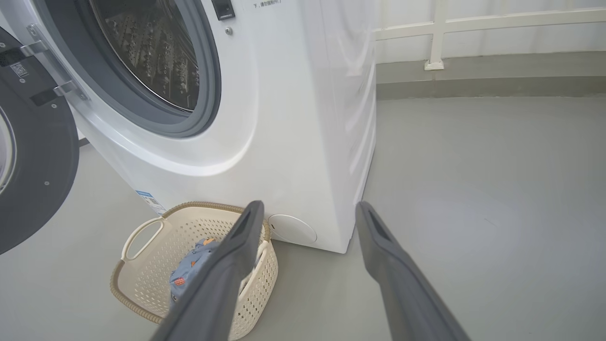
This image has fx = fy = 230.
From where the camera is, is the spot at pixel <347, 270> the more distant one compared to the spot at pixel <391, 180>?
No
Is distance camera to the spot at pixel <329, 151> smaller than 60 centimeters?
Yes
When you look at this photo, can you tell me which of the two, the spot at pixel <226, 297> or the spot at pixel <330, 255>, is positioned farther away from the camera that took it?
The spot at pixel <330, 255>
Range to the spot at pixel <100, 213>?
86 centimeters
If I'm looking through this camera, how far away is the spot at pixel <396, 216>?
56 centimeters
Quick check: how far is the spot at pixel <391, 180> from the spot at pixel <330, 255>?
29 centimeters
